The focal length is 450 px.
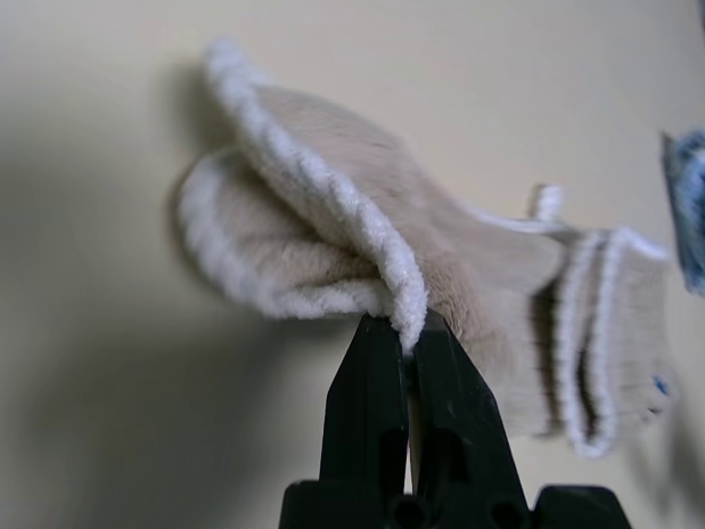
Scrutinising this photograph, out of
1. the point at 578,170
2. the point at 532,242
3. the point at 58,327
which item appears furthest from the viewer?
the point at 578,170

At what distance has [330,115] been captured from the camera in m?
0.143

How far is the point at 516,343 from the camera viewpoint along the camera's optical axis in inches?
7.75

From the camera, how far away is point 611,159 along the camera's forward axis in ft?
1.228

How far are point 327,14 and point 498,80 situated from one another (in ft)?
0.432

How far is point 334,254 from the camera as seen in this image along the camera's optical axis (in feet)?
0.417

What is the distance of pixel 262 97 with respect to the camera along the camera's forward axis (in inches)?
5.10

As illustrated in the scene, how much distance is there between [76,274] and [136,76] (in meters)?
0.066

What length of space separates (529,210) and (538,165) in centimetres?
3.9

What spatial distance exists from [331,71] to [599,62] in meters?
0.327

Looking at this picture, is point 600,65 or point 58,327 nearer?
point 58,327

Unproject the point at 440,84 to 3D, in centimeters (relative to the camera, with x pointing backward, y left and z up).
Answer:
(-24.1, -4.8, 9.7)

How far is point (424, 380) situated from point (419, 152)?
0.156 metres

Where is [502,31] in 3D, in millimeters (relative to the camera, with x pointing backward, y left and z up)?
(-297, -101, 157)

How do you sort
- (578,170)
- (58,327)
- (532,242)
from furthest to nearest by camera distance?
(578,170), (532,242), (58,327)

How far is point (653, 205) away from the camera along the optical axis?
417 mm

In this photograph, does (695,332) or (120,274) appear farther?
(695,332)

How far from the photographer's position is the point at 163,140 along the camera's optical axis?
0.143 m

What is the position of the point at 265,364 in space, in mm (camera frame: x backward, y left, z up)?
(-150, 29, -34)

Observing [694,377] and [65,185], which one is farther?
[694,377]

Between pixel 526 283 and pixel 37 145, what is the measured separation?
189 mm

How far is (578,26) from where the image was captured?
0.385 metres

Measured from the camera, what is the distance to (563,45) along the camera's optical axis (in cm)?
35.7
